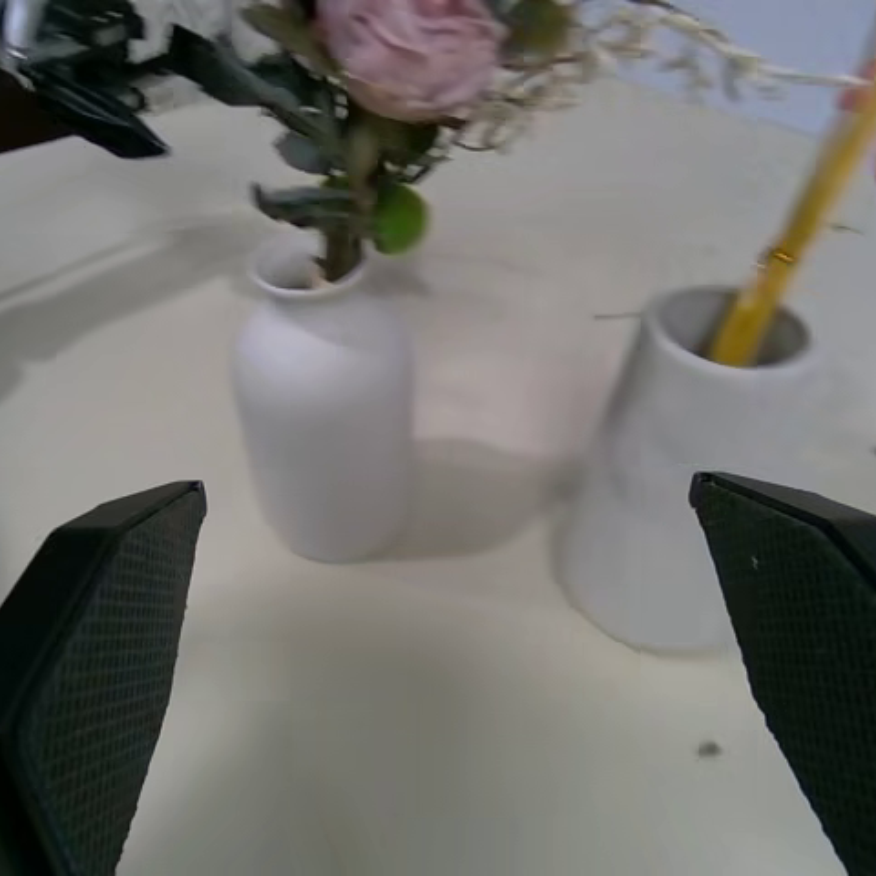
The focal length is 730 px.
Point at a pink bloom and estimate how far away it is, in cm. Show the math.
Location: (417, 59)
Opposite edges: (336, 61), (497, 61)
Apparent span = 497 - 336 = 161 px
Actual span ≈ 4.1 cm
Distance = focal length * actual span / apparent span = 730 * 4.1 / 161 = 18.6 cm
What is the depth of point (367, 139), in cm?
21.7
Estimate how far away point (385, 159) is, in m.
0.226
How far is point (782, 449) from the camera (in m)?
0.237
